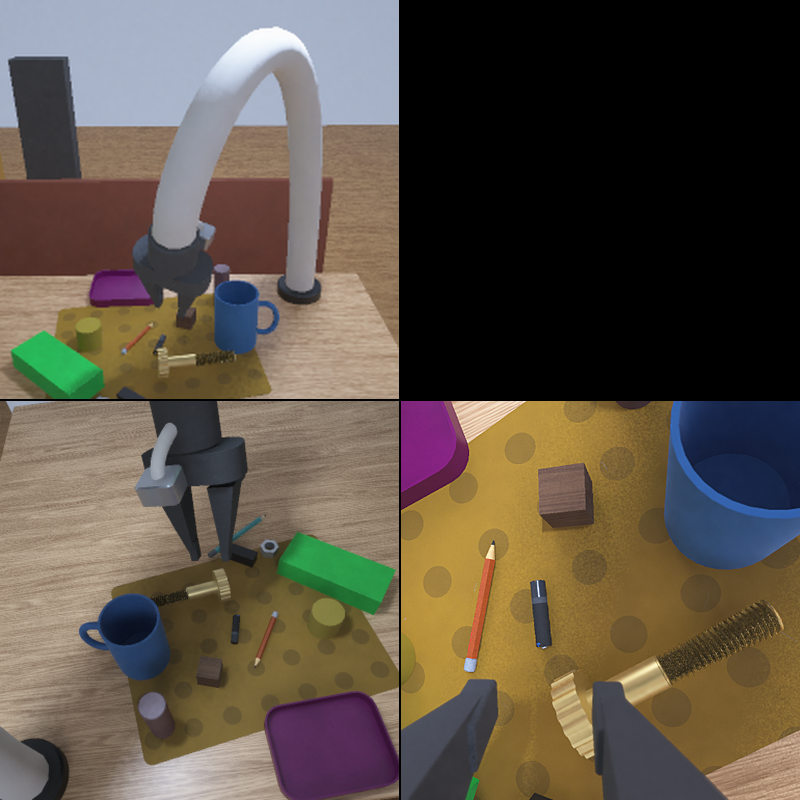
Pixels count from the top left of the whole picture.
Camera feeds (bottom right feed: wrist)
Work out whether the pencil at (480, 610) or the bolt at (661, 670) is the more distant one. The pencil.
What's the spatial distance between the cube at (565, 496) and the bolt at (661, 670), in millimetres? Around 116 mm.
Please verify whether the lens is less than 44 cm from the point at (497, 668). Yes.
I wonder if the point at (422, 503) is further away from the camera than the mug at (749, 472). Yes.
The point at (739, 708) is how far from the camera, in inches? Around 8.5 in.
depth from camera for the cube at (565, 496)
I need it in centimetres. Around 21.3 cm.
